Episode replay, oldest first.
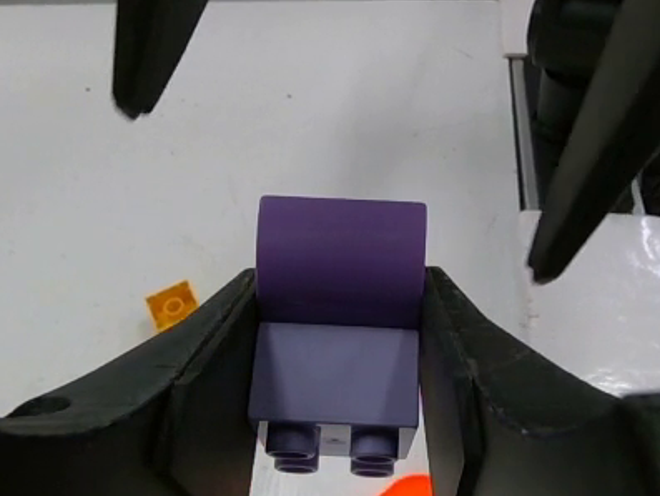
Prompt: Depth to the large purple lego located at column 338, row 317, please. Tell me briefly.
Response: 0.127 m, roughly.

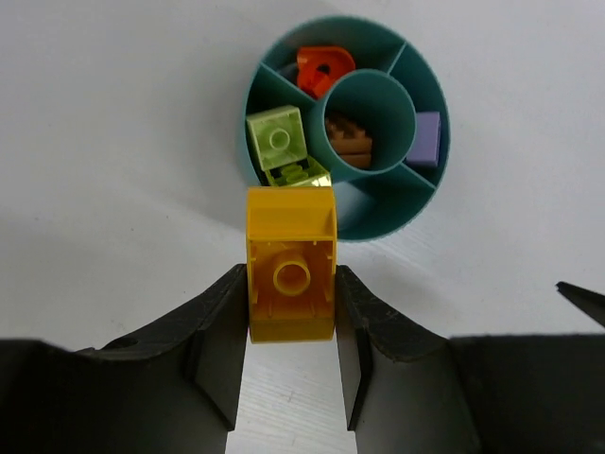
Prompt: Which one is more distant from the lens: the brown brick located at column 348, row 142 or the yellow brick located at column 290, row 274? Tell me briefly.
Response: Farther: the brown brick

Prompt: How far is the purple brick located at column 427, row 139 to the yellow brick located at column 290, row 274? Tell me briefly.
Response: I get 0.157 m.

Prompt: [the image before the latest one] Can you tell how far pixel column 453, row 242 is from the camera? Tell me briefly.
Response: About 0.485 m from the camera.

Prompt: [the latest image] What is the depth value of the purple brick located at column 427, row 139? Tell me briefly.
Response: Close to 0.245 m.

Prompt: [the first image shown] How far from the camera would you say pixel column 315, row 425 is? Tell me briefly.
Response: It's about 0.121 m away.

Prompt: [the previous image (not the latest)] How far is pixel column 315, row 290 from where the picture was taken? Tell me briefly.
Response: I'd say 0.125 m.

